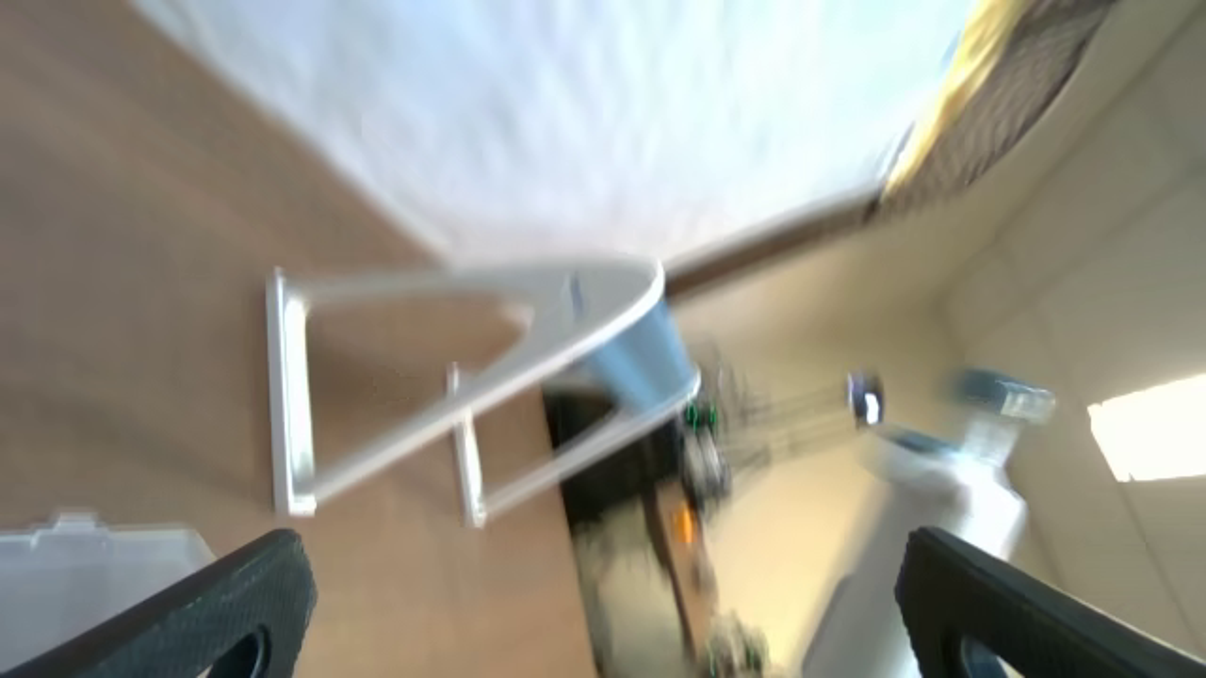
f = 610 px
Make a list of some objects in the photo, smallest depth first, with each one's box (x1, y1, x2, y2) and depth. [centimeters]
1. clear plastic container: [0, 512, 213, 672]; 26.2 cm
2. white plastic sheet: [136, 0, 974, 262]; 62.9 cm

